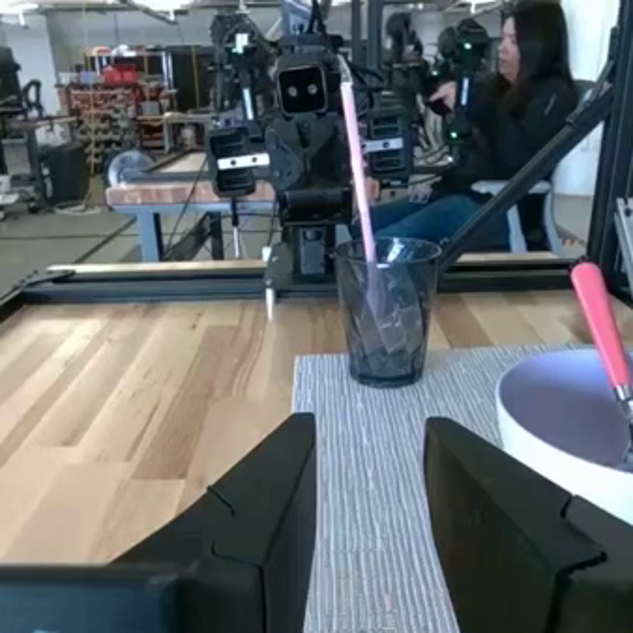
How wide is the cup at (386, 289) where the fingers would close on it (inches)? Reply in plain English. roughly 2.9 in
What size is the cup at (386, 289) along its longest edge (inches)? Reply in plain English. About 5.1 in.
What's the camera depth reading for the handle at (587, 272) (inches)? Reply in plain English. The handle at (587, 272) sits about 16.2 in away.
